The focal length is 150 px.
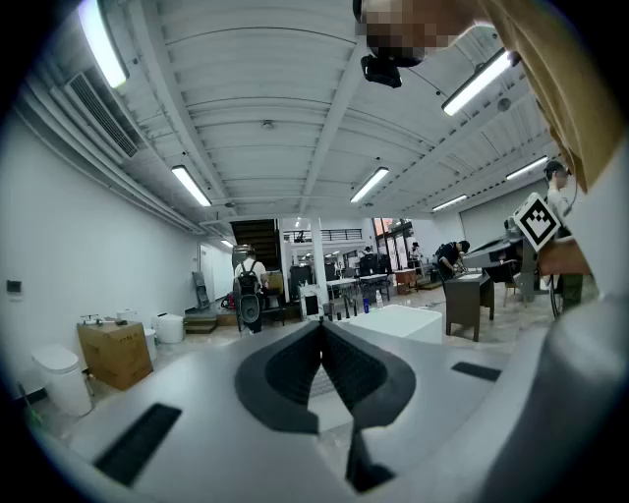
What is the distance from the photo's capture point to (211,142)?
146.6cm

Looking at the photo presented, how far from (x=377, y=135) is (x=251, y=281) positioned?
3.148m

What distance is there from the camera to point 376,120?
1473mm

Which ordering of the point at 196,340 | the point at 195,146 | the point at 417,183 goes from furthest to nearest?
1. the point at 417,183
2. the point at 196,340
3. the point at 195,146

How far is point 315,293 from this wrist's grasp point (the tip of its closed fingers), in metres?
3.221

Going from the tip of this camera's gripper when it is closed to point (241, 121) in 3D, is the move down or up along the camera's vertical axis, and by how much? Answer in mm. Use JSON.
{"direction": "up", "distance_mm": 1560}

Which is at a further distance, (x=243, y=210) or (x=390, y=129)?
(x=243, y=210)

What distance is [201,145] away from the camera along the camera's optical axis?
4.630 ft

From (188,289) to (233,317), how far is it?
63.25 inches

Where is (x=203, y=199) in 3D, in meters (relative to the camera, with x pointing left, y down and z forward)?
(1.939, -0.858, 2.132)

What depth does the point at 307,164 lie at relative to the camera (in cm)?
231.3

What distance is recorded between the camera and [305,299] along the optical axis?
10.215ft

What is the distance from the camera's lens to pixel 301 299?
3.097 m

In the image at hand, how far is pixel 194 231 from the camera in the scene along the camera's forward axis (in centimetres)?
346.1

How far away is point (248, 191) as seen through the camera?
2.797 meters

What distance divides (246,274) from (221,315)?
1567 mm

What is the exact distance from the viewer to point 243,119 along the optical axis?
4.201ft

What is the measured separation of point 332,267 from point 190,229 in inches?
161.56

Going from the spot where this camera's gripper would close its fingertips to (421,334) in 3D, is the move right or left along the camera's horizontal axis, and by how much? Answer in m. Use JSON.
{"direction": "right", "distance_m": 0.829}

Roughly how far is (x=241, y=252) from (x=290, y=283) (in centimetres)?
151.0

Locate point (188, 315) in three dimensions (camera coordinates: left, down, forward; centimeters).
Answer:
(318.5, 165.6, 282.3)

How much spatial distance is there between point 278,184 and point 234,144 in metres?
1.208

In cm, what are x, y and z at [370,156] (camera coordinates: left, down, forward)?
(-90.8, -157.5, 219.1)

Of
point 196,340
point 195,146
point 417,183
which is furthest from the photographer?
point 417,183

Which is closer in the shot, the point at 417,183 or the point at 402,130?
the point at 402,130

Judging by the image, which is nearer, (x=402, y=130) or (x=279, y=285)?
(x=402, y=130)

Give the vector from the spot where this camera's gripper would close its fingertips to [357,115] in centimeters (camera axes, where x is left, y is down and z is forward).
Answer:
(-49.5, -170.7, 130.9)
